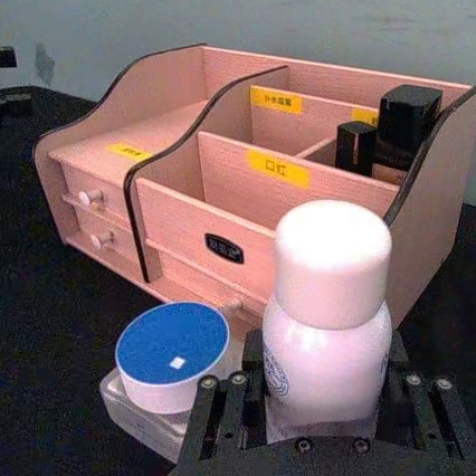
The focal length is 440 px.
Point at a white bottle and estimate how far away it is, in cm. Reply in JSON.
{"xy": [325, 322], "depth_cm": 11.9}
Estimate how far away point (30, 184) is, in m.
0.480
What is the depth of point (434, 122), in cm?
25.4
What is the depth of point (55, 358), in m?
0.272
